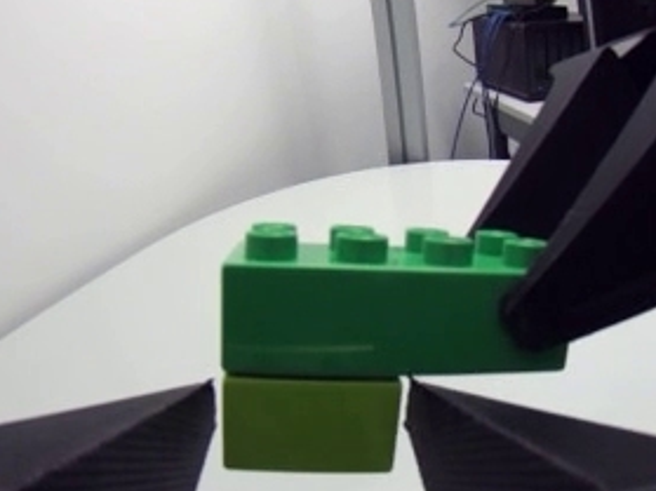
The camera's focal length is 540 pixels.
Along its longest axis, the shorter lime brick measures 0.031 m.
Measured from the camera, the shorter lime brick is 0.090 m away.
